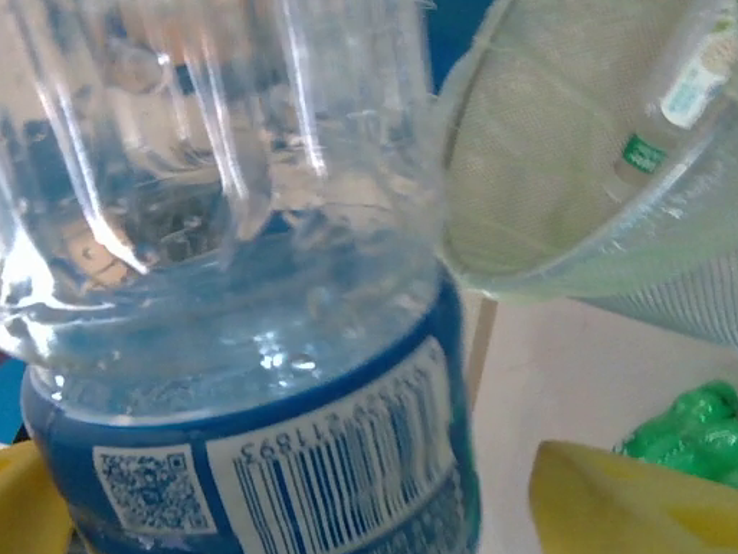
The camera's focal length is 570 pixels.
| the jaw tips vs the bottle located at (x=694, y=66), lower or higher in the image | lower |
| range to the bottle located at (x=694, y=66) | 33.4 cm |
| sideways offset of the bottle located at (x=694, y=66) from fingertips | right: 23.3 cm |
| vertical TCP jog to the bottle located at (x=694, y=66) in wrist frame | up: 2.9 cm |
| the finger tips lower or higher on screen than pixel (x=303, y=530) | higher |
